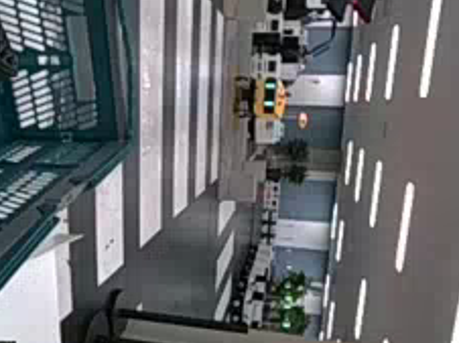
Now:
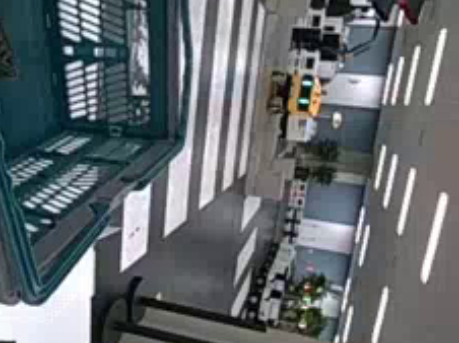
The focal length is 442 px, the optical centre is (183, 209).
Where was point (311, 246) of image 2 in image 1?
[289, 246]
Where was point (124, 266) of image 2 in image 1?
[102, 280]
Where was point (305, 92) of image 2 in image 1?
[270, 94]
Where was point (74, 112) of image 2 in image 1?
[23, 121]
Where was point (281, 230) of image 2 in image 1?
[258, 232]
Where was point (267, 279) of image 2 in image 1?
[247, 281]
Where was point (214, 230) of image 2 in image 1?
[190, 237]
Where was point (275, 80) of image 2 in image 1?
[239, 84]
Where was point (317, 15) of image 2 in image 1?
[275, 19]
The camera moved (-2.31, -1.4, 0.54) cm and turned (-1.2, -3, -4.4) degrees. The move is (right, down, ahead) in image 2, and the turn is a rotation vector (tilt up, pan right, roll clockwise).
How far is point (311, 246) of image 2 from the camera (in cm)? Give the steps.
In image 1: (289, 246)
Lens distortion: small
Without the rotation = (289, 246) rotated by (1.2, 3, 4.4) degrees = (311, 246)
Shift in x = 311 - 311 = 0 px, too small to triangulate
Depth ≈ 1370.9 cm
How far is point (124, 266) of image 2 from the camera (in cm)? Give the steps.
In image 1: (102, 280)
Lens distortion: small
Without the rotation = (102, 280) rotated by (1.2, 3, 4.4) degrees = (121, 265)
Shift in x = 121 - 124 = -3 px, too small to triangulate
Depth ≈ 273.3 cm
